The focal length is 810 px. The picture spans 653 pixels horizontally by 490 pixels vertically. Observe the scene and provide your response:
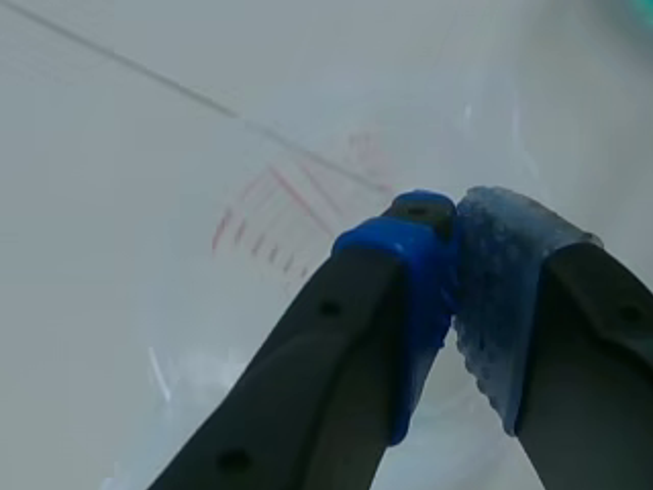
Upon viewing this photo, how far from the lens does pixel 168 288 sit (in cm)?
27.9

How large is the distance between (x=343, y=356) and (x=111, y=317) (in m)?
0.212

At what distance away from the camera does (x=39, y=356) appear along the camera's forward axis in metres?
0.282

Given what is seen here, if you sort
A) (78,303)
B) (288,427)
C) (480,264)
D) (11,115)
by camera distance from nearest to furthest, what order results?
(288,427), (480,264), (78,303), (11,115)

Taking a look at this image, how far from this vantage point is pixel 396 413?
10.8cm

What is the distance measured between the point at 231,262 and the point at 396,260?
178 mm

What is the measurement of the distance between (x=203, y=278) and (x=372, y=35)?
107mm

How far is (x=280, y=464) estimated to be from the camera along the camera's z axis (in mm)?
67

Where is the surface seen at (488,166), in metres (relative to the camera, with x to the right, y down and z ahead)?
(0.054, -0.026, 0.265)

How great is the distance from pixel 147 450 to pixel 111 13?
172 mm

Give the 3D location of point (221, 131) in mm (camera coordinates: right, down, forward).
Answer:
(-38, -42, 294)

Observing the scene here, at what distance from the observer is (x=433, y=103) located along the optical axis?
278mm

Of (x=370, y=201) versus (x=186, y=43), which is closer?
(x=370, y=201)

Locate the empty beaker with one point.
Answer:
(313, 194)

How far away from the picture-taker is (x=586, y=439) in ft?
0.287

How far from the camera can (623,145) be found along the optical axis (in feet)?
0.841

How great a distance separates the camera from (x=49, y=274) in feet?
0.956

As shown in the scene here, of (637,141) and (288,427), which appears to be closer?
(288,427)
